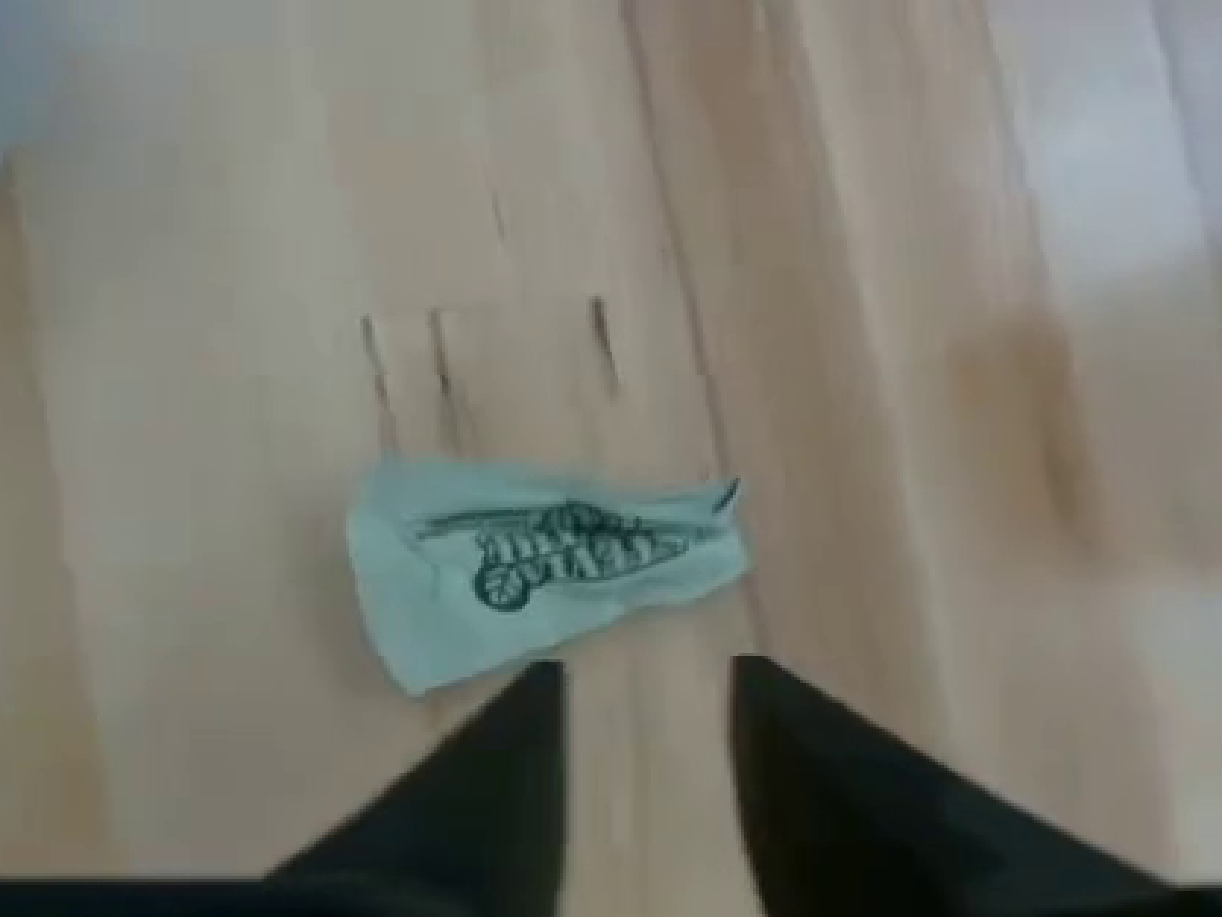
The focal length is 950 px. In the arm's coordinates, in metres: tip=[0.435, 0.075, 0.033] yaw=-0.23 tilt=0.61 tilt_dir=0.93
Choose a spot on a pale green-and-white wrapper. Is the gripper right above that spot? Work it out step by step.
Pale green-and-white wrapper: pixel (511, 555)
Going straight down, the gripper lands at: (583, 711)
Gap right in the image ≈ -0.012 m
Gap up in the image ≈ 0.022 m
Image right, in the arm's axes = (cos(yaw), sin(yaw)) = (cos(-0.23), sin(-0.23)) = (0.974, -0.228)
Image up, in the arm's axes = (-sin(yaw), cos(yaw)) = (0.228, 0.974)
Move = gap right × image right + gap up × image up = -0.012 × (0.974, -0.228) + 0.022 × (0.228, 0.974) = (-0.007, 0.024) m
New position = tip + move = (0.435, 0.075) + (-0.007, 0.024) = (0.428, 0.099) m
Distance to move = √((-0.007)² + 0.024²) = 0.025 m
Lined up (within 0.02 m)? 0.025 ≥ 0.02, so no
